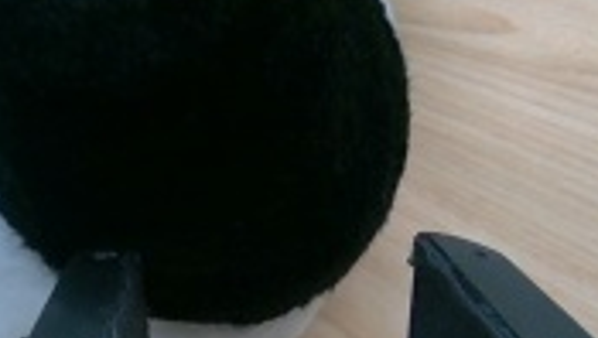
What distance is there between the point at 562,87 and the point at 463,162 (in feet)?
0.125

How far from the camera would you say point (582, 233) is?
181mm

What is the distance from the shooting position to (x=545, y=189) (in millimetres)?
191

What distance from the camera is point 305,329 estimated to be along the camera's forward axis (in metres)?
0.170

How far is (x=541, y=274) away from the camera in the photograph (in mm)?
175

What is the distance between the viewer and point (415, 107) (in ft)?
0.705

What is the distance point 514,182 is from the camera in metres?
0.194

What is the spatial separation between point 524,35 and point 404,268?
89 millimetres

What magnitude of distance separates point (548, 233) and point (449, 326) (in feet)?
0.334

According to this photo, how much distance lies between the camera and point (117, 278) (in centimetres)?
8.6

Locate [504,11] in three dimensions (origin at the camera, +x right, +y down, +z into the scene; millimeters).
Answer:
(61, -47, 238)

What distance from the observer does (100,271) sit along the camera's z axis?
8.9 cm

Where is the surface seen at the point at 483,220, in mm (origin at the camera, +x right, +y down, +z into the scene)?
(44, 13, 187)

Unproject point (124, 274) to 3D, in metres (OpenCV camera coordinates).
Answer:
(-0.021, 0.013, 0.088)

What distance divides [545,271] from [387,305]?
0.037 m

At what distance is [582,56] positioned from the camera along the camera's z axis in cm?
22.1
